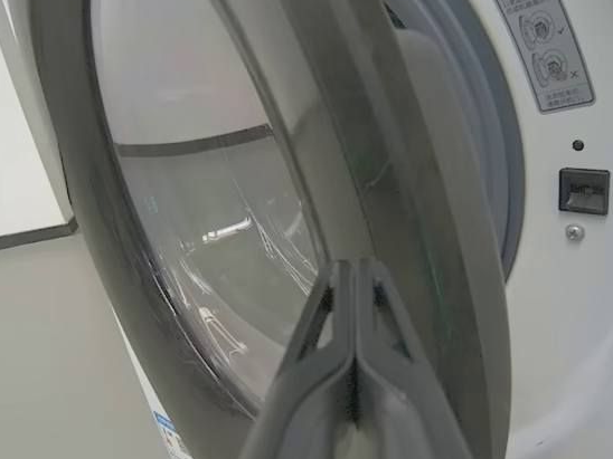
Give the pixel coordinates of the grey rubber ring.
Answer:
(475, 110)

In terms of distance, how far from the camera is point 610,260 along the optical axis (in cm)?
26.6

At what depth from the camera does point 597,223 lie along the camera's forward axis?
0.868ft

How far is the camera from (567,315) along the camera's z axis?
295 mm

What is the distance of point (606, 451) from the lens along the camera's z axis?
0.297 metres
